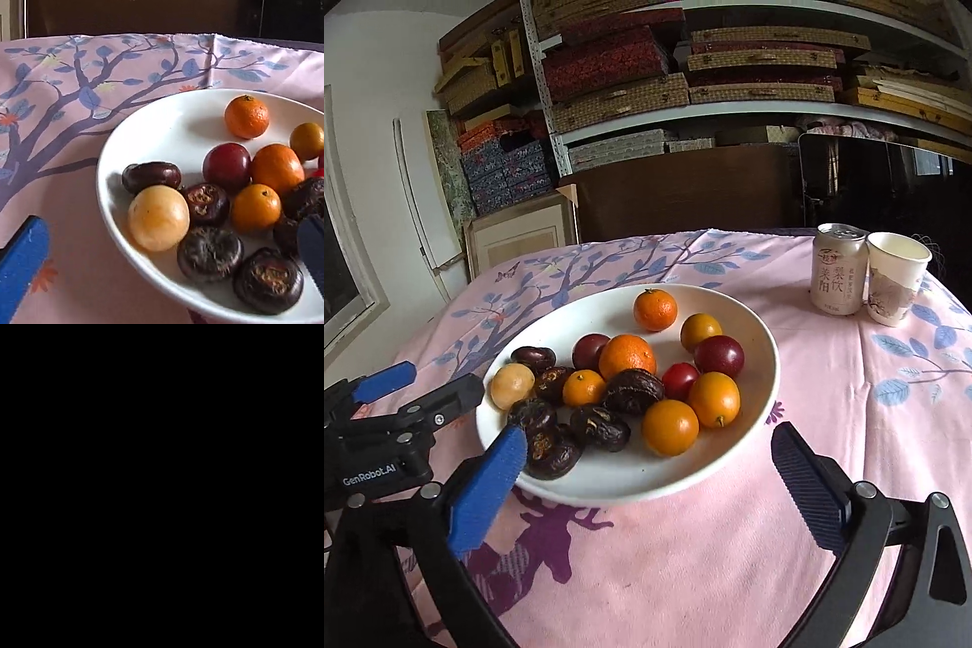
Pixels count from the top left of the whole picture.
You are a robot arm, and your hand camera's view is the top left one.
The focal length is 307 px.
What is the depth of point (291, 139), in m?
0.28
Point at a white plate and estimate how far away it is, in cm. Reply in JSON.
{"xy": [162, 110], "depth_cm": 29.9}
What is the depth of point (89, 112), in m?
0.34
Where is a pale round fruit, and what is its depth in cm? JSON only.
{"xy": [158, 217], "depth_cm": 17.4}
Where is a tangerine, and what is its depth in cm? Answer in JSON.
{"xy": [247, 117], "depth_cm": 28.8}
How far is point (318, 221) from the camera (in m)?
0.10
